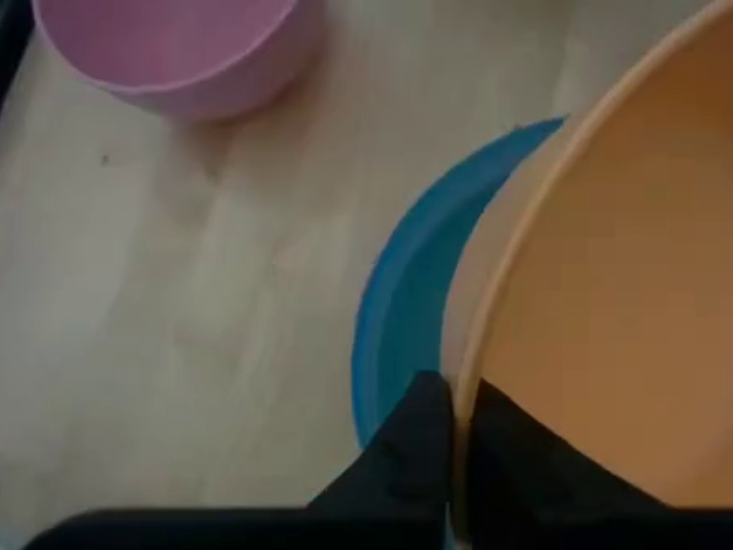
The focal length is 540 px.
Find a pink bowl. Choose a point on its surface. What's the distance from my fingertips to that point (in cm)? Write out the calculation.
Where the fingertips would meet: pixel (458, 396), depth ≈ 11.0 cm
Pink bowl: pixel (197, 58), depth ≈ 30.7 cm
Ahead = object depth − fingertip depth = 30.7 − 11.0 = 19.7 cm
Right of the fingertips ≈ -13.2 cm
Down from the fingertips ≈ -16.0 cm
Total distance = √(ahead² + right² + down²) = √(19.7² + (-13.2)² + (-16.0)²) = 28.6 cm
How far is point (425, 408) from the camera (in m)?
0.085
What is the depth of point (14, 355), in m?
0.306
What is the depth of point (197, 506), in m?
0.272
